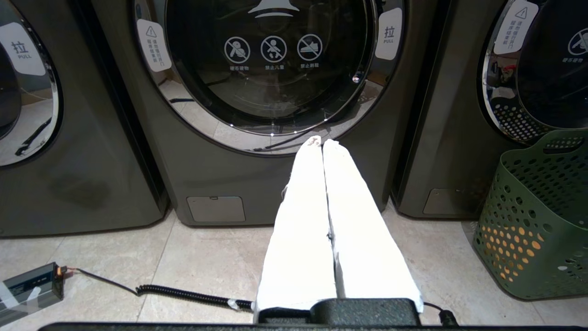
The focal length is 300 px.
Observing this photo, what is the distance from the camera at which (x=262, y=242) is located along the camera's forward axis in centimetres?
91.2

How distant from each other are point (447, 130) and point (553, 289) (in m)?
0.444

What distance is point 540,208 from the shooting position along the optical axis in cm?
60.0

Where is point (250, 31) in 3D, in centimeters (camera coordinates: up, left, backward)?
(26.9, 8.6, -58.6)

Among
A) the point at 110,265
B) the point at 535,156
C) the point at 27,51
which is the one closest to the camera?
the point at 27,51

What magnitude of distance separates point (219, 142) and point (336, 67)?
321 millimetres

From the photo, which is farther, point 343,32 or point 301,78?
point 301,78

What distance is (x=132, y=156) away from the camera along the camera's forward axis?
797 mm

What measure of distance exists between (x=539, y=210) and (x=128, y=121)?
95.2 centimetres

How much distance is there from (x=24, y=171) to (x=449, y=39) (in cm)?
106.2

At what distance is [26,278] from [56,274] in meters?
0.062

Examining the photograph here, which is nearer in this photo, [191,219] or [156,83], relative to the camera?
[156,83]

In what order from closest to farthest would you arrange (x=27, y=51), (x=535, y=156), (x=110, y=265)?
(x=27, y=51) < (x=535, y=156) < (x=110, y=265)

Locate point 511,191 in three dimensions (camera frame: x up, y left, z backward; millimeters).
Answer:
(-51, -490, -670)

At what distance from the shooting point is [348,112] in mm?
703

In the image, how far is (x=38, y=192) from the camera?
810mm

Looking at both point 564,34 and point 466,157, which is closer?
point 564,34

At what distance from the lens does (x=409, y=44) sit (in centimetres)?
62.6

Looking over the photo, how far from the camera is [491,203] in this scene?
74.9cm

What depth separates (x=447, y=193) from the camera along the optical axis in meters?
0.871

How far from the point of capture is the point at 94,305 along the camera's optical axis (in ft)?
2.523

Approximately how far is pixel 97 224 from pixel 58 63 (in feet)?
1.636

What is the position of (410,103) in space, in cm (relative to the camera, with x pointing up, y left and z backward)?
(15.9, -28.2, -72.9)
